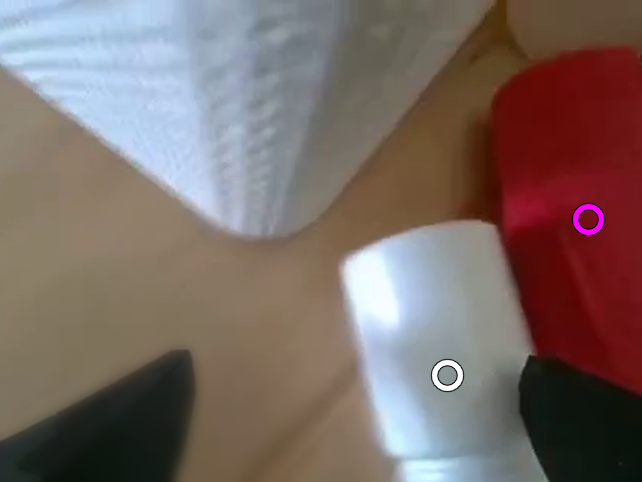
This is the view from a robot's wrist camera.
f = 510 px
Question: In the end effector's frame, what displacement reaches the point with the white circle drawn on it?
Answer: 0.021 metres right, 0.002 metres down, 0.004 metres forward

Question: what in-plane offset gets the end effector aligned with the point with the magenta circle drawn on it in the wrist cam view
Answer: 0.059 metres right, 0.028 metres up

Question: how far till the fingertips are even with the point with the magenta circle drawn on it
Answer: 0.028 metres

